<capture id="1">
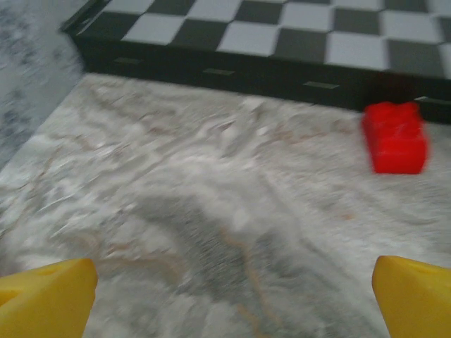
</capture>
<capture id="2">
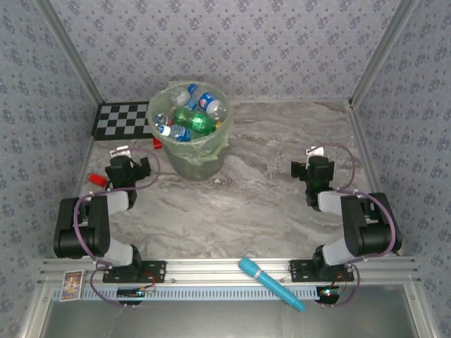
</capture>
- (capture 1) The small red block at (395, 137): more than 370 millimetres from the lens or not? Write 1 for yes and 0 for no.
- 0
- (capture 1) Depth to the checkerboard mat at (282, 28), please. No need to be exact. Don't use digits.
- two hundred twenty millimetres
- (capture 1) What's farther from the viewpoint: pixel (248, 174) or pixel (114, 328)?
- pixel (248, 174)
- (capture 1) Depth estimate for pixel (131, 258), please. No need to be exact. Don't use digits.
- one hundred sixty-three millimetres
